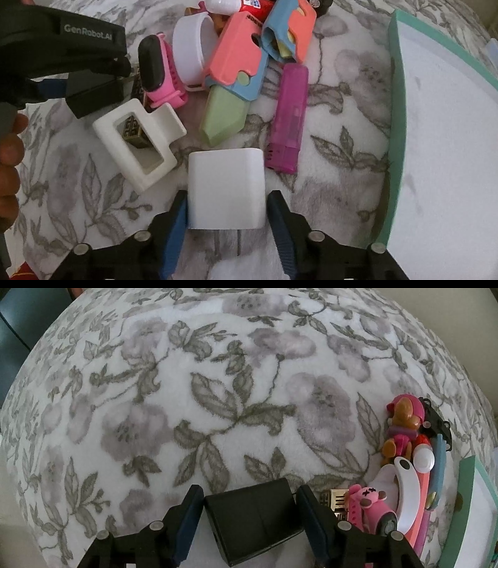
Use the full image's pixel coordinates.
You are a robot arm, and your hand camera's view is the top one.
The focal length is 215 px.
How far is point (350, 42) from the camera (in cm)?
15.8
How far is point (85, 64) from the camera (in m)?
0.10
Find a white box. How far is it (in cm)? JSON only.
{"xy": [226, 190], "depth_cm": 10.6}
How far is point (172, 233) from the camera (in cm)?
8.0
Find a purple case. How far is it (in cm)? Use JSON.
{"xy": [288, 117], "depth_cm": 13.2}
